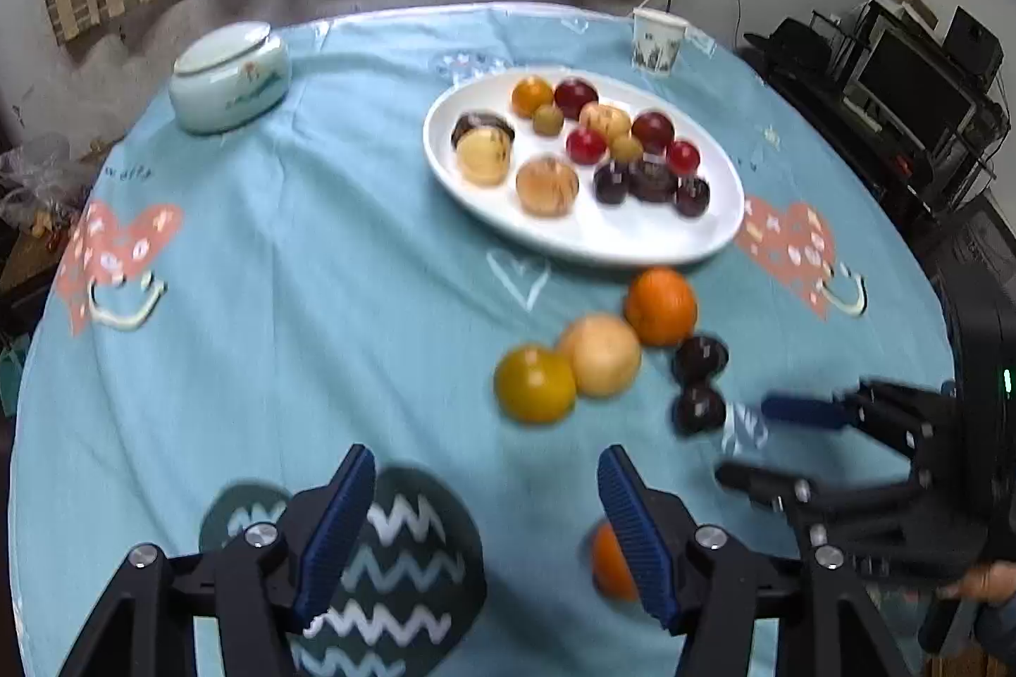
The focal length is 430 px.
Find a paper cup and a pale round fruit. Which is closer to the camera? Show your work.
Paper cup: at (659, 33), depth ≈ 39.2 cm
Pale round fruit: at (599, 345), depth ≈ 21.3 cm
Comparison: 21.3 < 39.2
Closer to the camera: pale round fruit
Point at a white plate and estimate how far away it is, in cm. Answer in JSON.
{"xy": [635, 234], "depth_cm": 28.5}
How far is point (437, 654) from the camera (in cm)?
15.7
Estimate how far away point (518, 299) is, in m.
0.254
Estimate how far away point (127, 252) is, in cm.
24.9
